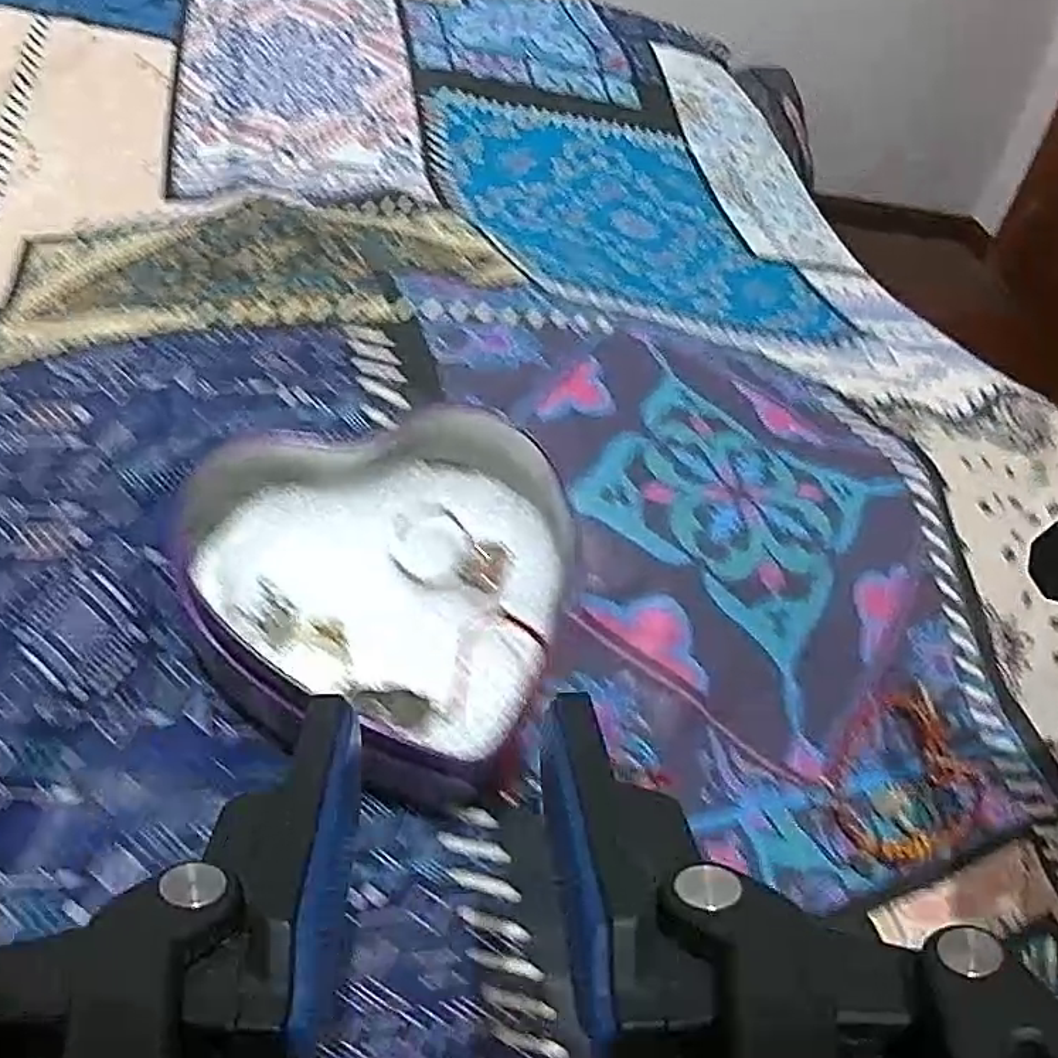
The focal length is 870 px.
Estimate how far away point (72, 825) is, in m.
0.176
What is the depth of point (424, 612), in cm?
21.0
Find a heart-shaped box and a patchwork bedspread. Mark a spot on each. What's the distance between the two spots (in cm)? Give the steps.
Heart-shaped box: pixel (400, 571), depth ~ 21.6 cm
Patchwork bedspread: pixel (125, 207), depth ~ 44.0 cm
Difference in the image plane ~ 24.8 cm
Depth difference = 44.0 - 21.6 = 22.4 cm
Total distance = sqrt(difference in the image plane**2 + depth difference**2) = sqrt(24.8**2 + 22.4**2) = 33.4 cm
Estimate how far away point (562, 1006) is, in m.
0.171
